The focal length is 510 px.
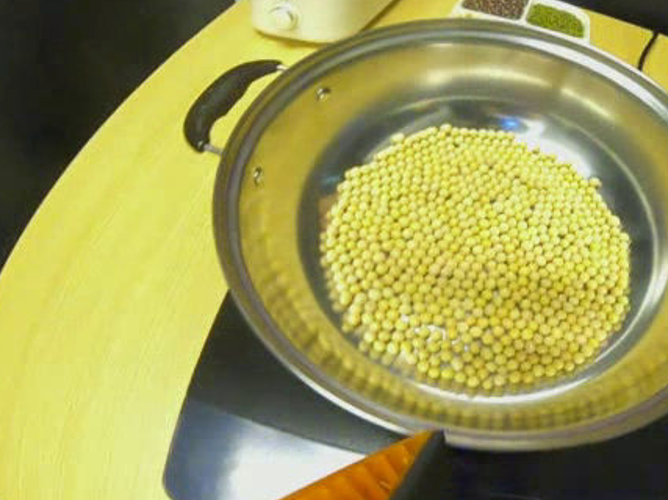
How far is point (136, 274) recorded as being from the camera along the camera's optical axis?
338 mm

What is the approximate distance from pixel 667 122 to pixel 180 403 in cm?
34.5

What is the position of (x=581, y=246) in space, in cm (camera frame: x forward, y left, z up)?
(27.6, -14.9, 0.2)

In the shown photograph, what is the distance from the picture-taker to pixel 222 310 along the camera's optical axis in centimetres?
29.2

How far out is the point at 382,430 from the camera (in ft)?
0.798

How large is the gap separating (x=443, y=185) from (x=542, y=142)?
0.078 metres

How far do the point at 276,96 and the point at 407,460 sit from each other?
0.203 meters

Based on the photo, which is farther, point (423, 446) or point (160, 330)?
point (160, 330)

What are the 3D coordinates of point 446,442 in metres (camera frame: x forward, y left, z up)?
(0.164, -0.034, -0.078)

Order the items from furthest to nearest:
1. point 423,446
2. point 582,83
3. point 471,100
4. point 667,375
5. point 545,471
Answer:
point 471,100 > point 582,83 > point 545,471 > point 667,375 > point 423,446

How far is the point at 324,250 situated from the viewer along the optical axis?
11.24 inches

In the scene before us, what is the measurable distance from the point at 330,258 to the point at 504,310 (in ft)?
0.334

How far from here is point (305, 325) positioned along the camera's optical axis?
8.37 inches

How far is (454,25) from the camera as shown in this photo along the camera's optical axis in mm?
274

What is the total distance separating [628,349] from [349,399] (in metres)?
0.160

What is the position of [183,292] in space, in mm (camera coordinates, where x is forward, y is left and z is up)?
(328, 104, -31)

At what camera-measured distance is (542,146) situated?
0.310 metres

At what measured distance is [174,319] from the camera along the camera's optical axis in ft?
1.039

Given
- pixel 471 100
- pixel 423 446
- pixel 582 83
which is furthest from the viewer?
pixel 471 100

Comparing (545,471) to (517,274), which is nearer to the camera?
(545,471)

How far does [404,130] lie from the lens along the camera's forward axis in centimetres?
32.0

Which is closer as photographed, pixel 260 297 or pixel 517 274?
pixel 260 297

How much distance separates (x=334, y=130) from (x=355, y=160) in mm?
29
